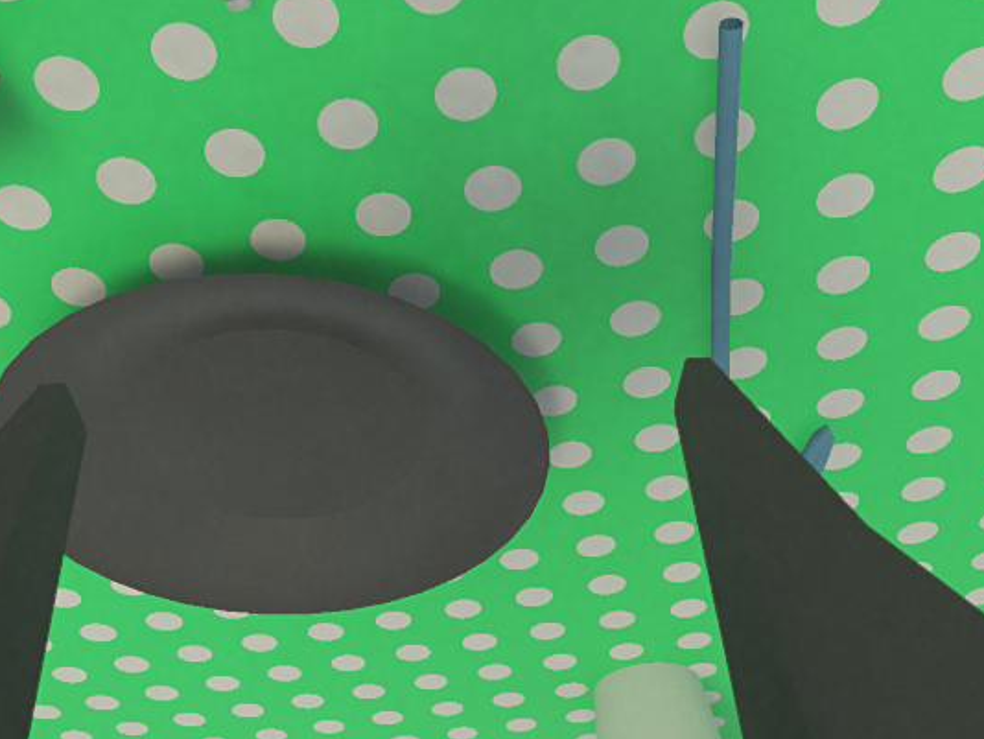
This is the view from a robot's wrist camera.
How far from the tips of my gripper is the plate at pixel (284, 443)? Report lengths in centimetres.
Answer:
20.3
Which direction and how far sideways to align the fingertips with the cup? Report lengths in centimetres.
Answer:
right 10.2
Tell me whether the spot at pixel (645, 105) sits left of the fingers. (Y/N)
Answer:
N
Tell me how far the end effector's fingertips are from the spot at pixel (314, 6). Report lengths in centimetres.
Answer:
12.6
